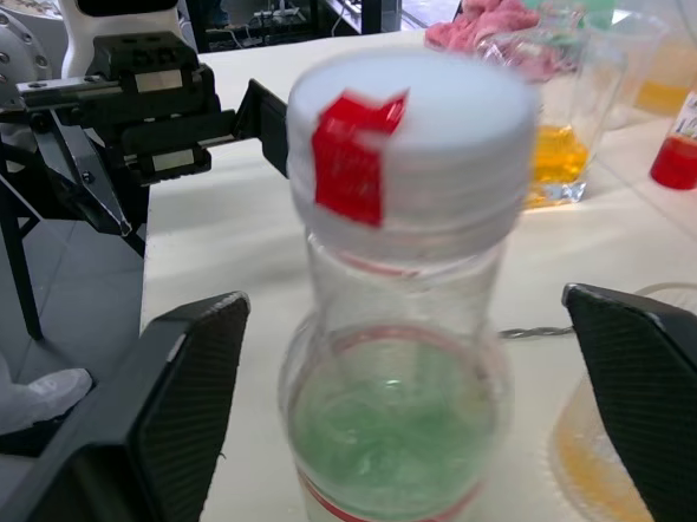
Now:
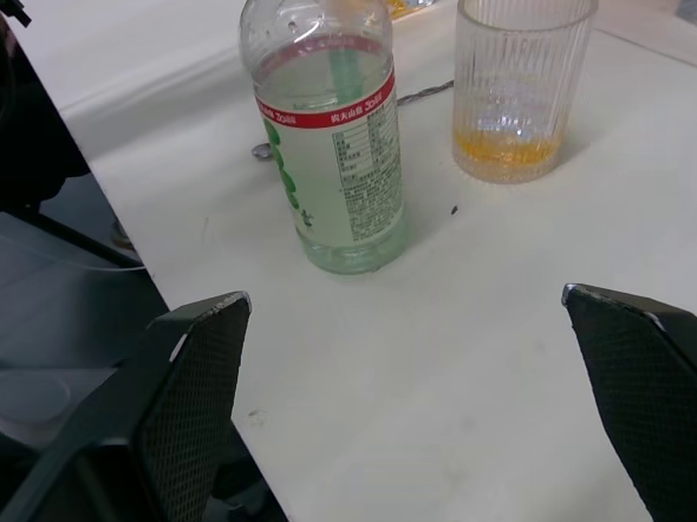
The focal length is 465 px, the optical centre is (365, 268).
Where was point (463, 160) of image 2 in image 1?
[561, 474]
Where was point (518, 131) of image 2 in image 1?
hidden
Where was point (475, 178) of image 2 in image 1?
[570, 505]
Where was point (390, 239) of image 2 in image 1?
out of view
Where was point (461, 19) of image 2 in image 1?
hidden
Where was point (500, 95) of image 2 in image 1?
hidden
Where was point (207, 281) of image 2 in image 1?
out of view
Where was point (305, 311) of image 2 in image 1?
out of view
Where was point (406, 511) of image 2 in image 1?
out of view
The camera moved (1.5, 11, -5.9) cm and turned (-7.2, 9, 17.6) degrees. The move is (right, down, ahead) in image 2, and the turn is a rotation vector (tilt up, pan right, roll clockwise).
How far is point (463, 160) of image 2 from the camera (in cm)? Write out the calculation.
Same point in image 1: (561, 474)
Lens distortion: small
With the camera's turn undone = (561, 474) rotated by (7.2, -9, -17.6) degrees = (514, 348)
Parallax in y = 348 - 160 = 188 px
Pixels from centre = 348 - 268 = 80 px
Depth = (focal length * move down - pixels from centre * move ahead) / parallax = (465 * 11 - 80 * (-5.9)) / 188 = (5115 - (-472)) / 188 = 5587 / 188 = 29.7 cm
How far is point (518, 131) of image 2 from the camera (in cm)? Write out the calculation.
Same point in image 1: hidden, so can't triangulate
Depth: about 26.0 cm
